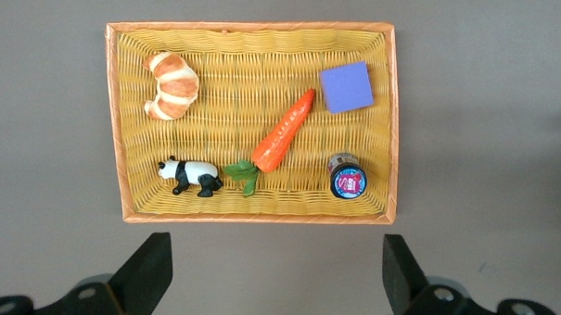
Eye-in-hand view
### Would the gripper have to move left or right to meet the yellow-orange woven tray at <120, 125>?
Left.

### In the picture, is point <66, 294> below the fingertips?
Yes.

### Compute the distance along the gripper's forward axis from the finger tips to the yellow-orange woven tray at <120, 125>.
About 34.5 cm.

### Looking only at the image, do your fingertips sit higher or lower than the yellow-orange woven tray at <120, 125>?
Lower.

